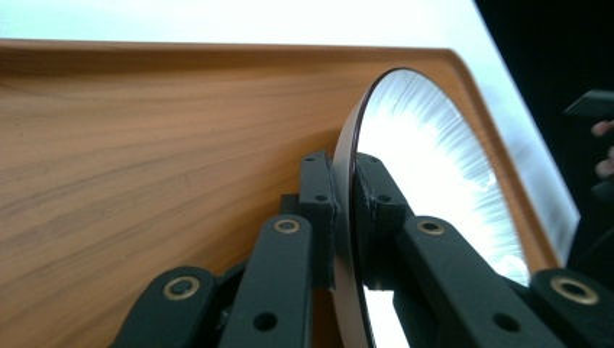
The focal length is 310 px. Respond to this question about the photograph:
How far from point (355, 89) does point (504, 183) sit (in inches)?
7.94

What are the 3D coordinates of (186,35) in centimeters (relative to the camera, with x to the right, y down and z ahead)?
(-4.9, -5.7, 12.8)

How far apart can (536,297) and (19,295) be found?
0.113 m

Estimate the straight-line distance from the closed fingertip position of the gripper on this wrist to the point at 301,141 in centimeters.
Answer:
4.3

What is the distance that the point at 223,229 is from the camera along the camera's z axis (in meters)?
0.110

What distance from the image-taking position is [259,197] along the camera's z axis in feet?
0.405

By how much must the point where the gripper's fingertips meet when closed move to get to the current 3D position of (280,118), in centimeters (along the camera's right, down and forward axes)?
(-2.2, -3.2, 3.1)

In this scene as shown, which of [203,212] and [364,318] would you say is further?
[203,212]

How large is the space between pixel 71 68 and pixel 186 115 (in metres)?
0.035

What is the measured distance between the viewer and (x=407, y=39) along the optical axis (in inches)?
10.68

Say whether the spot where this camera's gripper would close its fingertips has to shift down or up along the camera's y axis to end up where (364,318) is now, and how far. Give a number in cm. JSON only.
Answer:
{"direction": "down", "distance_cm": 2.9}

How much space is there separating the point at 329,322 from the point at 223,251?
0.145 ft

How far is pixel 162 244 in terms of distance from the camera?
0.097m

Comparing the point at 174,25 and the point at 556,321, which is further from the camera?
the point at 174,25

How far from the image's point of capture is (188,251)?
0.101 meters

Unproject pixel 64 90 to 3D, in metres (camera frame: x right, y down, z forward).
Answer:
(-0.071, -0.024, 0.091)

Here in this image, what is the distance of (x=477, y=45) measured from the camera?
39.4 cm

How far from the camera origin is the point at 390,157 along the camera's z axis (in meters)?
0.181

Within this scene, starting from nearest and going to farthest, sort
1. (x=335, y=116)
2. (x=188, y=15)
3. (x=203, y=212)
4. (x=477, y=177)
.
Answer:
(x=203, y=212)
(x=188, y=15)
(x=335, y=116)
(x=477, y=177)

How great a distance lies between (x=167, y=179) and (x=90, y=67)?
0.131ft

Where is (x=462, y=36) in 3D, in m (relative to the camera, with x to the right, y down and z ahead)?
(0.187, -0.162, 0.370)

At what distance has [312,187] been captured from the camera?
0.089m

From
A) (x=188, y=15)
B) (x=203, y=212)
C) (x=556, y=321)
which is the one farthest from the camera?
(x=188, y=15)

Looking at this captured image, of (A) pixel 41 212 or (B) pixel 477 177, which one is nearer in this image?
(A) pixel 41 212

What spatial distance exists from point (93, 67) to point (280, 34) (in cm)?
9.8

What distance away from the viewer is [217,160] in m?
0.117

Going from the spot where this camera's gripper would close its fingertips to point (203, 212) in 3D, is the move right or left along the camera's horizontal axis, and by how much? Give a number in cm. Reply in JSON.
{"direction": "left", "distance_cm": 4.6}
